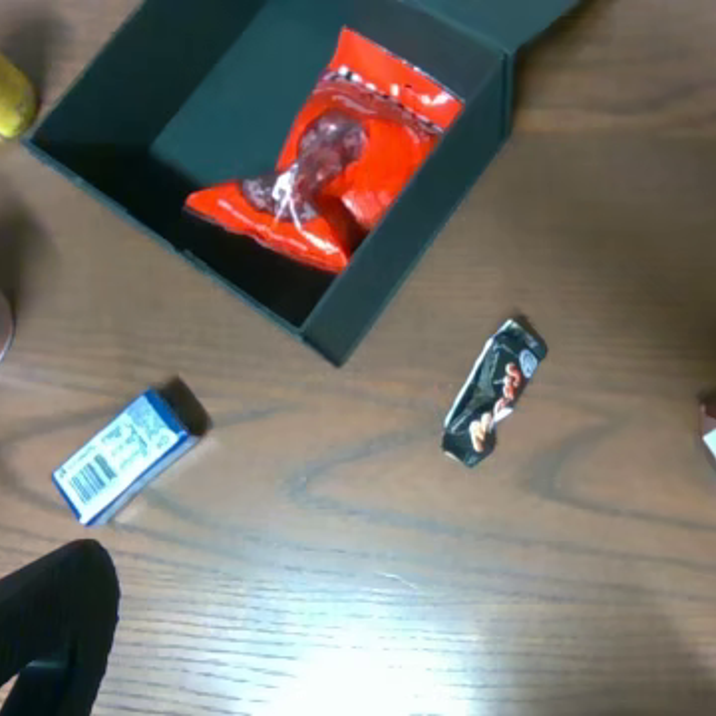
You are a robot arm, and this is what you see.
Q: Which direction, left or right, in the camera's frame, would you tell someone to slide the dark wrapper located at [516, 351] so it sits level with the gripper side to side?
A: Left.
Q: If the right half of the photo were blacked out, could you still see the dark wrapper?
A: No.
